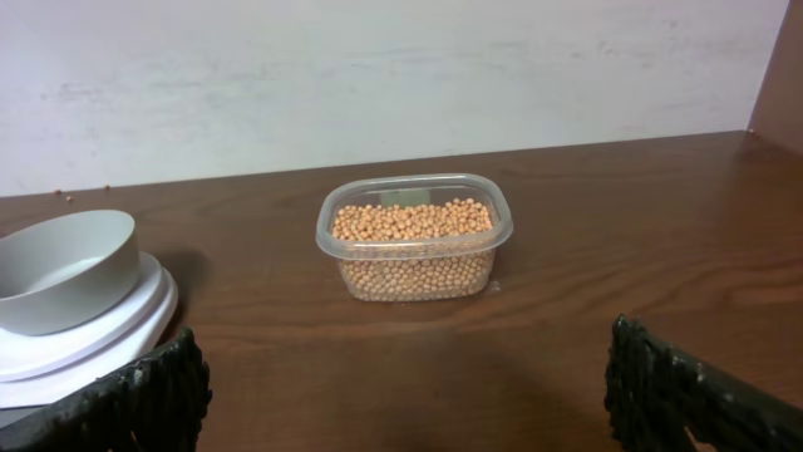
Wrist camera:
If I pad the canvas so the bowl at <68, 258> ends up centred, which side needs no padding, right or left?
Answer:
Right
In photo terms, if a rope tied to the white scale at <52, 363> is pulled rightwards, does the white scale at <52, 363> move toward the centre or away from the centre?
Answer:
Toward the centre
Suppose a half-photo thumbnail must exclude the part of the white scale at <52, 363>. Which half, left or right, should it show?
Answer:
Right
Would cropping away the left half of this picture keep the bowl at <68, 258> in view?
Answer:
No
